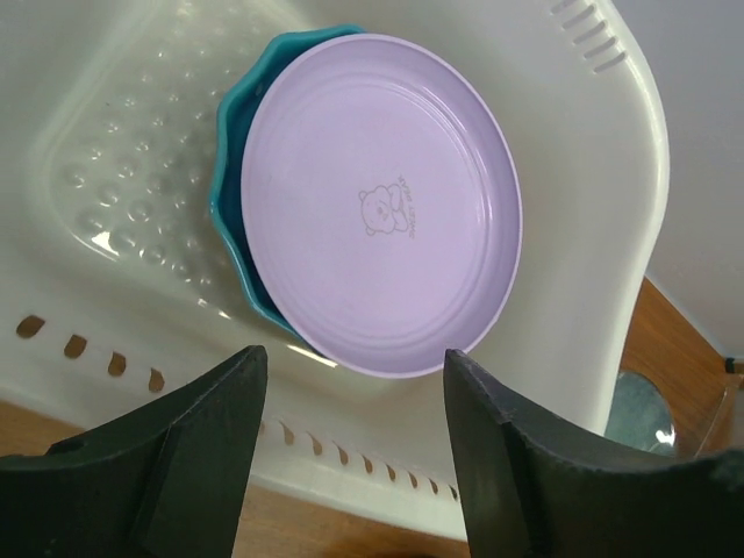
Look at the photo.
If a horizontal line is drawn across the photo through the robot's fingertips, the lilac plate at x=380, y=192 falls above it.
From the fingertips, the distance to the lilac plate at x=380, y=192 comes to 6 inches.
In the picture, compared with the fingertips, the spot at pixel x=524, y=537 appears lower.
